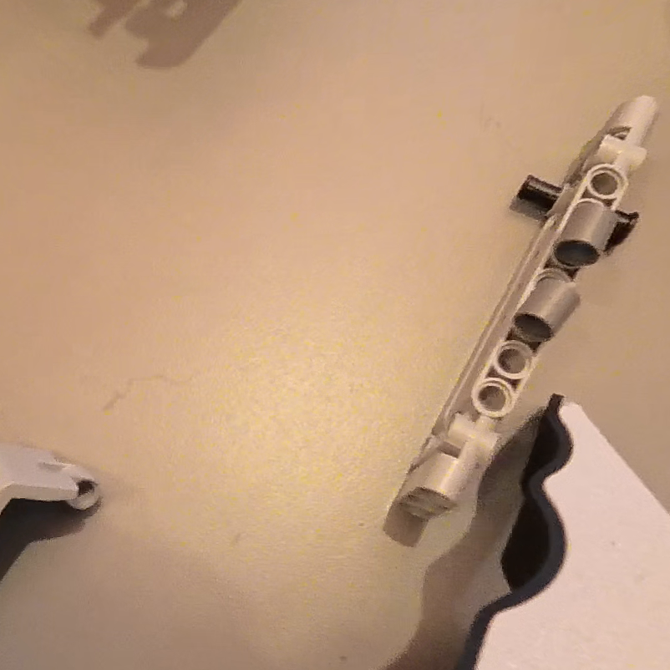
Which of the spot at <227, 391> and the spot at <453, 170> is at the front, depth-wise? the spot at <227, 391>
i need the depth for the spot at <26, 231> 15.5 cm
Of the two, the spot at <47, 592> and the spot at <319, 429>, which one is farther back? the spot at <319, 429>
